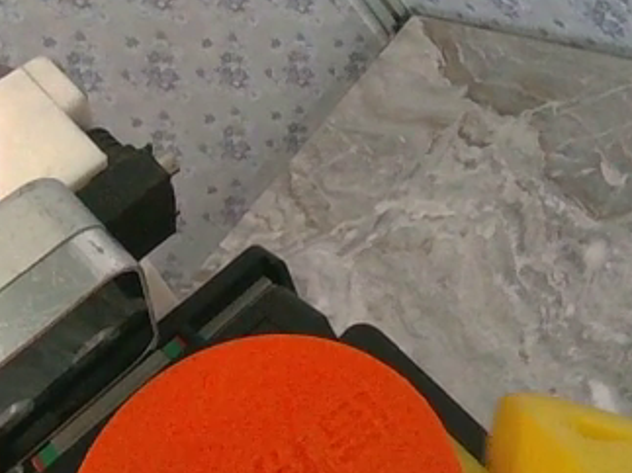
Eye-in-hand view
Between pixel 625,131 and pixel 327,446, which is further from where the shot was taken? pixel 625,131
If I'm looking through this camera, how far away is pixel 343,65? 0.926 m
Report the depth value at pixel 505,157. 0.675 m
From the camera, how far is pixel 59,257? 0.112 m
Could you figure out which of pixel 198,333 and pixel 339,79 is farther away? pixel 339,79
Can you estimate how far pixel 343,65 is from pixel 505,157? 0.315 m
